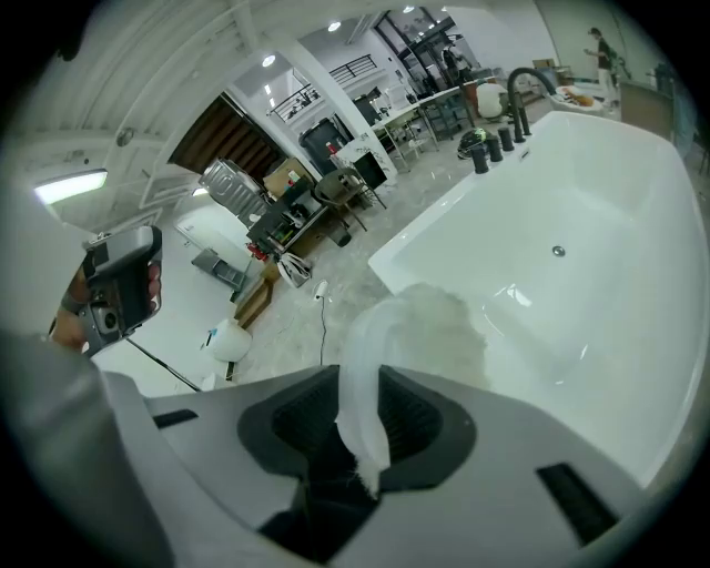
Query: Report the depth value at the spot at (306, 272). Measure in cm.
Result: 198.9cm
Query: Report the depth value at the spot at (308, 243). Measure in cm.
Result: 261.4cm
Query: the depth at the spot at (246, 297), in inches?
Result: 103.5in
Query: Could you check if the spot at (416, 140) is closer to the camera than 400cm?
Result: yes
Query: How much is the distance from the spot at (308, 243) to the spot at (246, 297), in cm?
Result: 147.4cm
